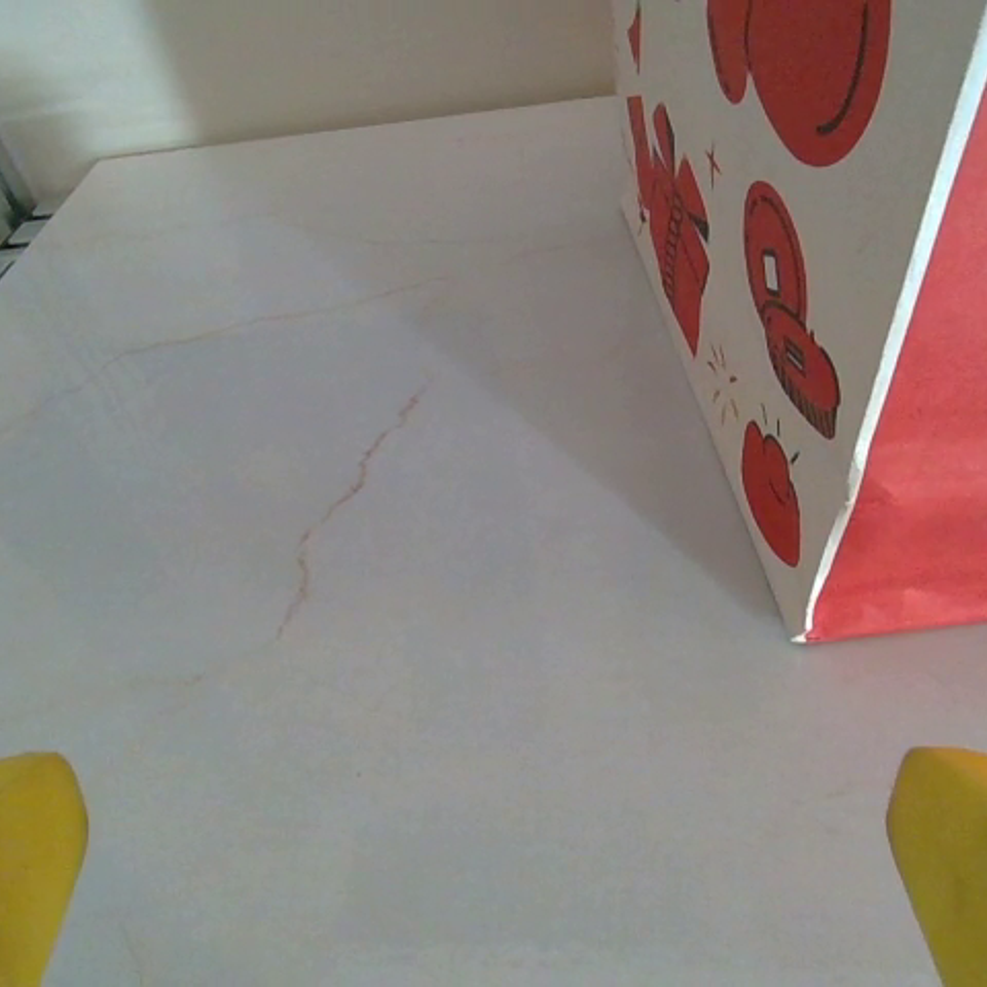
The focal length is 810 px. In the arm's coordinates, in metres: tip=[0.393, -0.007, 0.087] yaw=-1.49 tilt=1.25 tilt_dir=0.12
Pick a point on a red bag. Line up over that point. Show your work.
Red bag: at (963, 350)
Spot straight below the gripper: (533, 973)
Offset right in the picture ~ 0.074 m
Offset up in the picture ~ 0.057 m
Picture right, in the arm's axes = (cos(yaw), sin(yaw)) = (cos(-1.49), sin(-1.49)) = (0.081, -0.997)
Picture up, in the arm's axes = (-sin(yaw), cos(yaw)) = (0.997, 0.081)
Move = offset right * picture right + offset up * picture up = 0.074 * (0.081, -0.997) + 0.057 * (0.997, 0.081) = (0.063, -0.069) m
Goal = tip + move = (0.393, -0.007) + (0.063, -0.069) = (0.456, -0.076) m
Distance to move = sqrt(0.063**2 + (-0.069)**2) = 0.093 m
Lined up already (within 0.02 m)? 0.093 >= 0.02, so no
